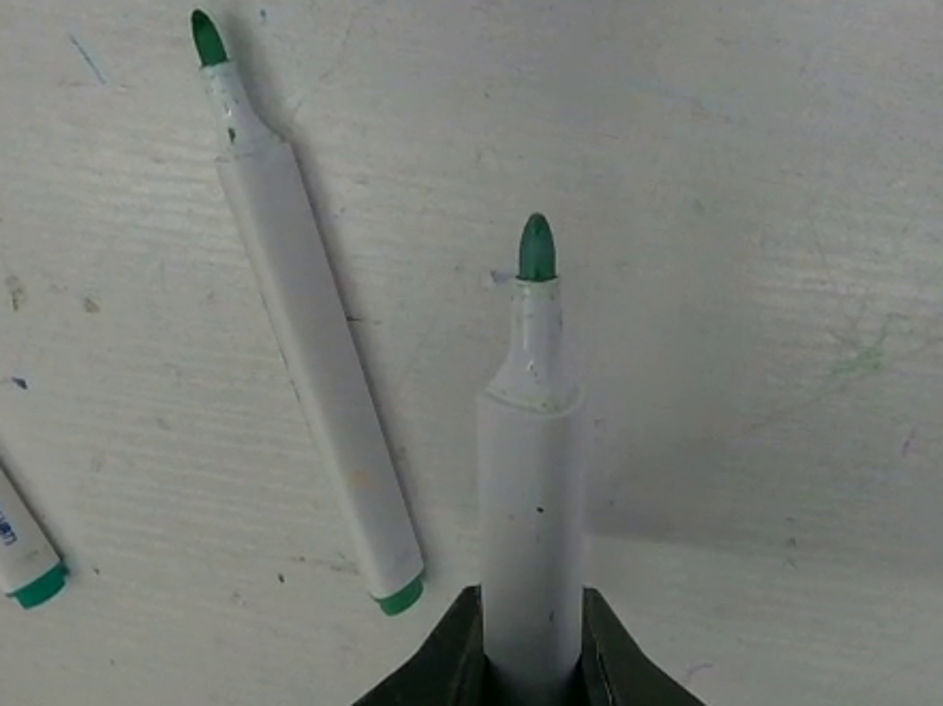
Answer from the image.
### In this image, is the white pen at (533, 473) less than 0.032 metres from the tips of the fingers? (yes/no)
No.

